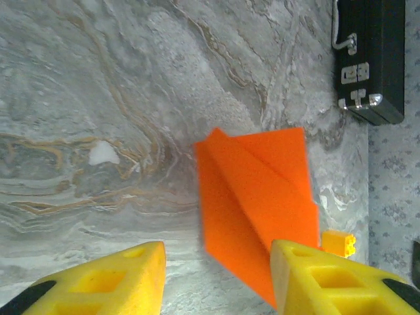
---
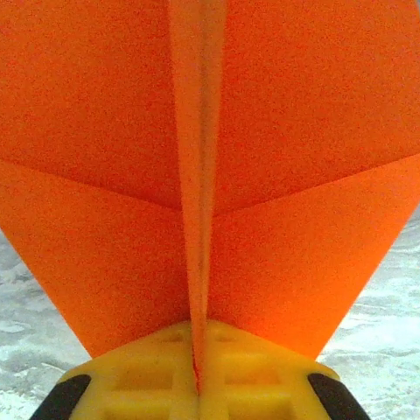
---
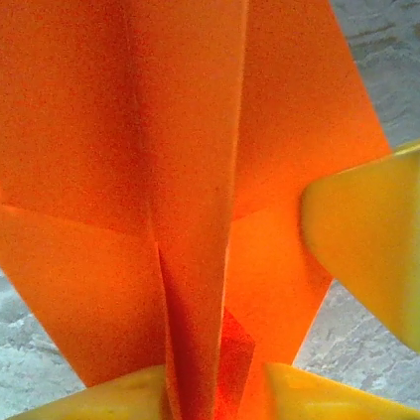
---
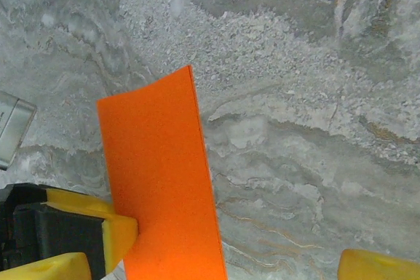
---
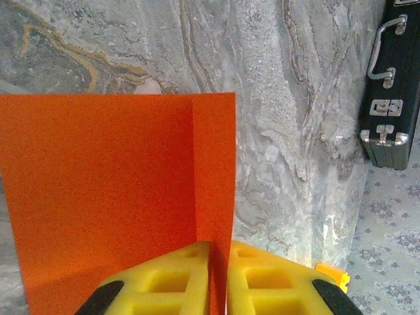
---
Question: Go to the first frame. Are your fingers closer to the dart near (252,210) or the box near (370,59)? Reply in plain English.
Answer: Among the dart near (252,210) and the box near (370,59), the end effector's fingertips are closer to the dart.

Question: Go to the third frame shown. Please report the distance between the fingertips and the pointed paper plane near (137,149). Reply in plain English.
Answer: The distance from the fingertips to the pointed paper plane near (137,149) is 0.059 meters.

